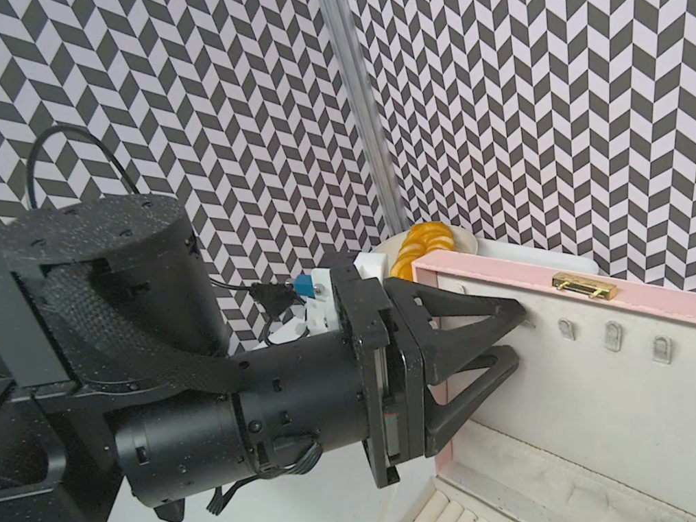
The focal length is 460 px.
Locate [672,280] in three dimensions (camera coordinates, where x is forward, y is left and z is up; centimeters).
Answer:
(51.8, -39.9, -2.2)

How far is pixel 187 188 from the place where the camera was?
711 mm

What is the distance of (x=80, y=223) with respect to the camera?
0.198 meters

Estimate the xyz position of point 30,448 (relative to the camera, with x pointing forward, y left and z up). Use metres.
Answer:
(0.196, 0.127, -0.072)

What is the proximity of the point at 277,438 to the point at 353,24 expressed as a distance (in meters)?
0.696

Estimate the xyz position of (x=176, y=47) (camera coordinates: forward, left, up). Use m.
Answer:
(0.674, 0.213, 0.249)

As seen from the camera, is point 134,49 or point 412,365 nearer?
point 412,365

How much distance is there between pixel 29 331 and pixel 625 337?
0.850 ft

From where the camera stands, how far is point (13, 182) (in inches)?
23.43

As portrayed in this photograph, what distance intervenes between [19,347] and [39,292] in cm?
2.4

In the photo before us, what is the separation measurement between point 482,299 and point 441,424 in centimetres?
7.1

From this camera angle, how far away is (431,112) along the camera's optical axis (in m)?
0.718

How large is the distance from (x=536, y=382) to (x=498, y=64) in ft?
1.467

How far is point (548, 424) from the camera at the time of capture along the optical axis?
0.274 metres

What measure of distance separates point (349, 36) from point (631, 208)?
496mm

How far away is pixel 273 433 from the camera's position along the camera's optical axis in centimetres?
21.1

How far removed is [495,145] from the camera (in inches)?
25.56

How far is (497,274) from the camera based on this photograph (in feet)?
0.839

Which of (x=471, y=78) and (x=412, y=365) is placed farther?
(x=471, y=78)

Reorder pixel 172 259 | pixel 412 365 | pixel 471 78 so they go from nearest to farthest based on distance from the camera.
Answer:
pixel 172 259 → pixel 412 365 → pixel 471 78

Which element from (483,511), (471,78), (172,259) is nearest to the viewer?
(172,259)

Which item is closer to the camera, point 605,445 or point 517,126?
point 605,445

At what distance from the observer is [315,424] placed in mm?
216
